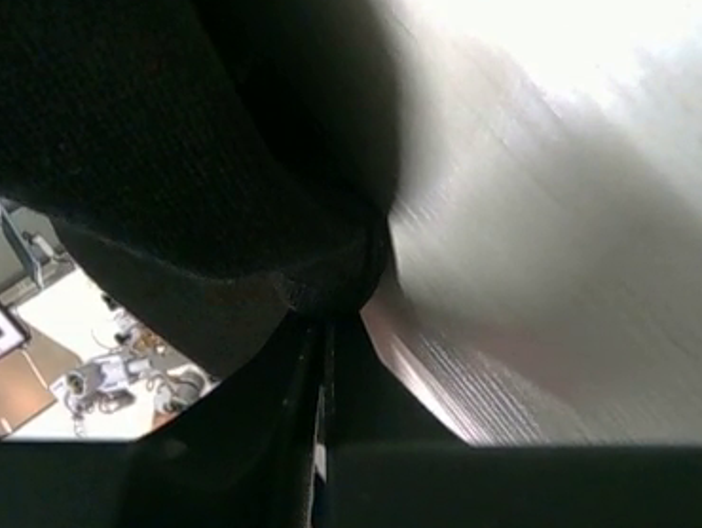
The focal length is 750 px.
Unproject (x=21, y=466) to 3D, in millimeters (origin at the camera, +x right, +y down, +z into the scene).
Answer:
(-15, 9, 33)

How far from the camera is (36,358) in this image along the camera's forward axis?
3567 mm

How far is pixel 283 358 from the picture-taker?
0.358 ft

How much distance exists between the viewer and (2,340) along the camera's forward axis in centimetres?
315.6

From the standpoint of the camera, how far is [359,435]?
0.268 ft

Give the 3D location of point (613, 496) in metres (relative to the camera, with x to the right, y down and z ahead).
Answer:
(0.011, 0.010, 0.032)

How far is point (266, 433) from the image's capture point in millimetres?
81

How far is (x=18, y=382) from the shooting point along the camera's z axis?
12.015ft

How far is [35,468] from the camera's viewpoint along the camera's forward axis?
3.3 cm

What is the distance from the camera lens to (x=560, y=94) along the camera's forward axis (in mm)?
59

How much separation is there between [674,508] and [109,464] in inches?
0.97

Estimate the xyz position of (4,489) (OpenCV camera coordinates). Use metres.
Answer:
(-0.015, 0.010, 0.033)

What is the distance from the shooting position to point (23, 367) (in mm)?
3668
